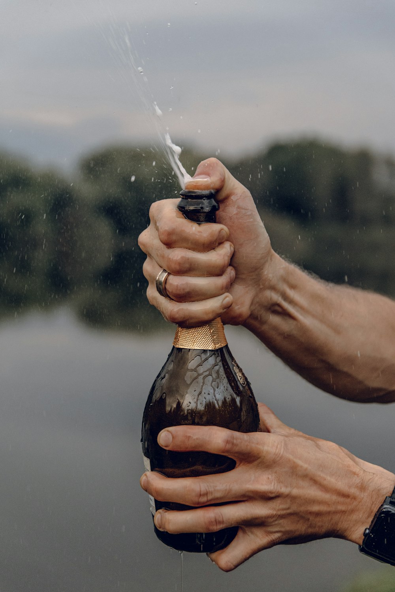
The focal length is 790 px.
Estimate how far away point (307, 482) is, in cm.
68.7
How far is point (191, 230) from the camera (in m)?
0.637
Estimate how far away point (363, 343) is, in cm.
97.2
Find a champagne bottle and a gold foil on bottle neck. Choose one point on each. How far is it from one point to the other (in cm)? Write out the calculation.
Champagne bottle: at (198, 401), depth ≈ 64.5 cm
Gold foil on bottle neck: at (201, 336), depth ≈ 65.6 cm
Difference in the image plane ≈ 5.2 cm
Depth difference = 65.6 - 64.5 = 1.1 cm
Total distance = √(difference in the image plane² + depth difference²) = √(5.2² + 1.1²) = 5.3 cm
